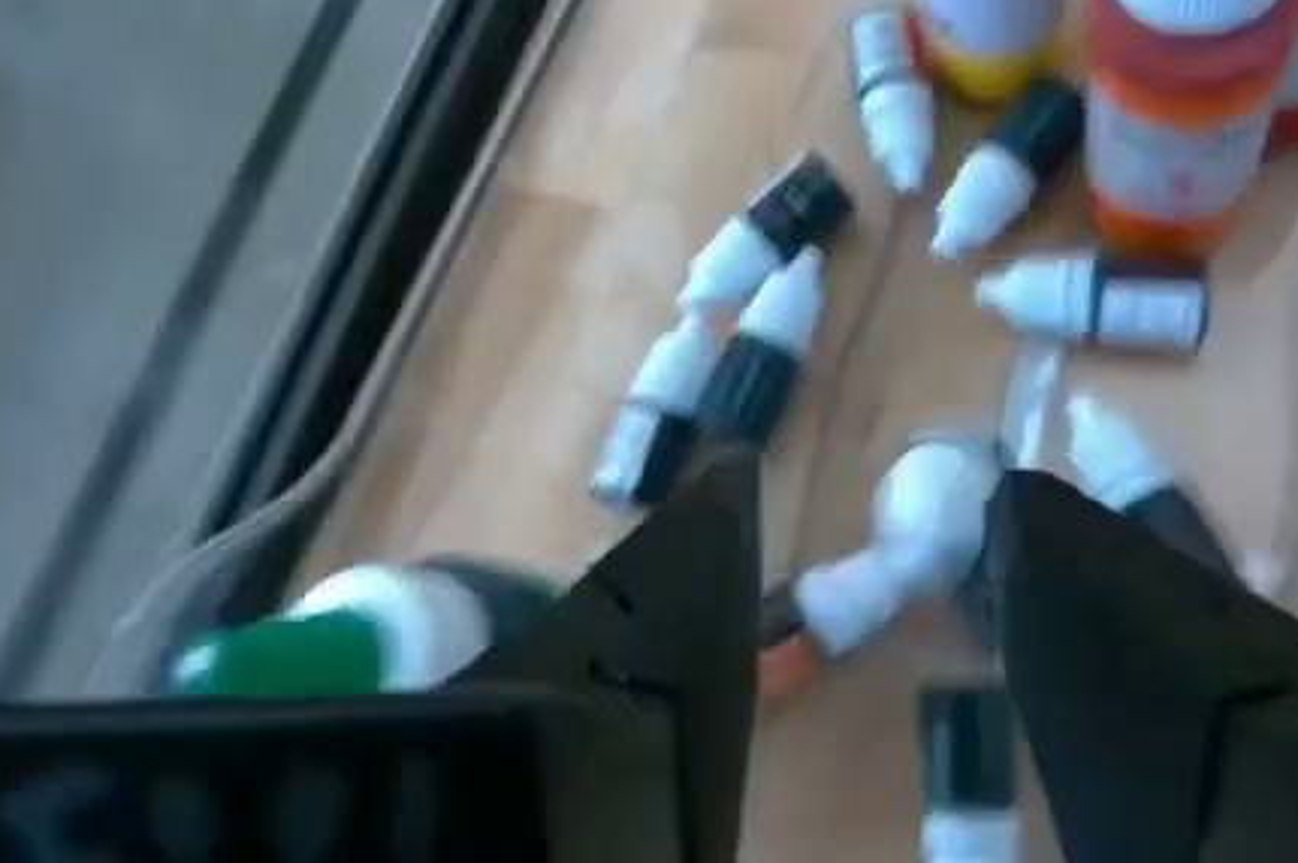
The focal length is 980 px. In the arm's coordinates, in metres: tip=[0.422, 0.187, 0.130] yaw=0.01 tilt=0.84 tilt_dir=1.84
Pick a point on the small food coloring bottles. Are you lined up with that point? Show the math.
Small food coloring bottles: pixel (762, 336)
Spot straight below the gripper: (999, 654)
Error right in the image ≈ -0.050 m
Error up in the image ≈ 0.076 m
Image right, in the arm's axes = (cos(yaw), sin(yaw)) = (cos(0.01), sin(0.01)) = (1.000, 0.010)
Image up, in the arm's axes = (-sin(yaw), cos(yaw)) = (-0.010, 1.000)
Move = error right × image right + error up × image up = -0.050 × (1.000, 0.010) + 0.076 × (-0.010, 1.000) = (-0.051, 0.075) m
New position = tip + move = (0.422, 0.187) + (-0.051, 0.075) = (0.371, 0.262) m
Distance to move = √((-0.051)² + 0.075²) = 0.091 m
Lined up (within 0.02 m)? 0.091 ≥ 0.02, so no
